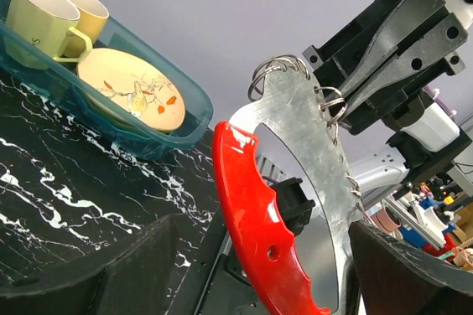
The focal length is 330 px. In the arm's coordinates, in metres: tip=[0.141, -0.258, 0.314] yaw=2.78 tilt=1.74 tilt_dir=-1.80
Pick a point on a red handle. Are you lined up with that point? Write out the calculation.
Red handle: pixel (267, 276)
Where the gripper would land, going straight down: below the image
Gap right in the image: about 0.000 m
Gap up in the image: about -0.030 m, after correcting for the viewing angle (in raw pixels, the point is above the landing spot)
Image right, in the arm's axes = (cos(yaw), sin(yaw)) = (cos(2.78), sin(2.78)) = (-0.935, 0.354)
Image up, in the arm's axes = (-sin(yaw), cos(yaw)) = (-0.354, -0.935)
Move = gap right * image right + gap up * image up = 0.000 * (-0.935, 0.354) + (-0.030) * (-0.354, -0.935) = (0.011, 0.028) m
Target = tip + move = (0.141, -0.258) + (0.011, 0.028) = (0.152, -0.230) m
Length of the move = sqrt(0.011^2 + 0.028^2) = 0.030 m
Lined up (within 0.02 m)? 0.030 >= 0.02, so no
